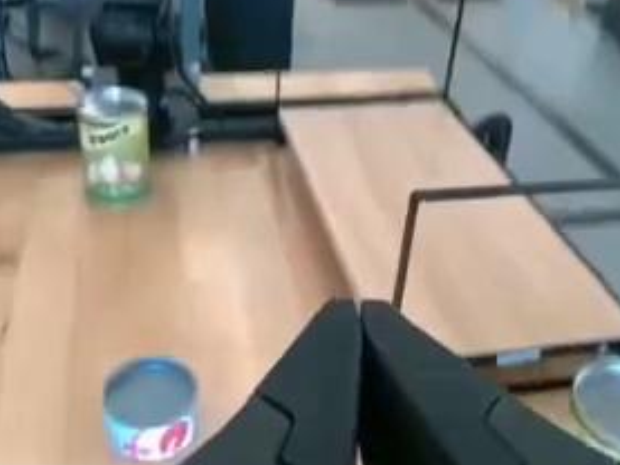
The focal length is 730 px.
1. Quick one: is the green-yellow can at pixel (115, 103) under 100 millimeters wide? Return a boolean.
True
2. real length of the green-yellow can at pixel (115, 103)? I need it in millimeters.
116 millimeters.
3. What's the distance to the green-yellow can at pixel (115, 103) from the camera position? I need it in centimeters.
69.2 centimeters.
